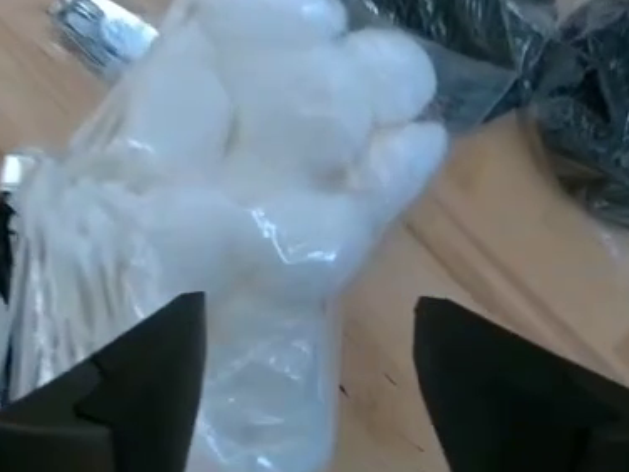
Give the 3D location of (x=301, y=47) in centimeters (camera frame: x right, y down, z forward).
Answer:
(-0.3, -4.6, 13.2)

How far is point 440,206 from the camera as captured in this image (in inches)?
6.52

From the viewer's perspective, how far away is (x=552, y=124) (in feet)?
0.531

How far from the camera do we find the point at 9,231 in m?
0.143

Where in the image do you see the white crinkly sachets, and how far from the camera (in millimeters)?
[258,168], 130 millimeters

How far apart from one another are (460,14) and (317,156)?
0.229 ft

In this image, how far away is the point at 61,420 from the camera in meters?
0.057

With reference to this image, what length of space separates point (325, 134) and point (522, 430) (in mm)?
81

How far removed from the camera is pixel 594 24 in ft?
0.536

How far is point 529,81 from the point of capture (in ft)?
0.531

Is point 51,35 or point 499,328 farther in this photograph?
point 51,35

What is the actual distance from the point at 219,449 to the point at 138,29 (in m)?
0.122

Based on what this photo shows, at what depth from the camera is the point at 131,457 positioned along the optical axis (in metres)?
0.063

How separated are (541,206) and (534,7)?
0.059 m

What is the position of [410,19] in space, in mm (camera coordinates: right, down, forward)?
(28, -64, 162)

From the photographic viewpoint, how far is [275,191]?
128mm

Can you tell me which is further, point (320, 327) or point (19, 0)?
point (19, 0)

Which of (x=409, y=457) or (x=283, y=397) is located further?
(x=409, y=457)
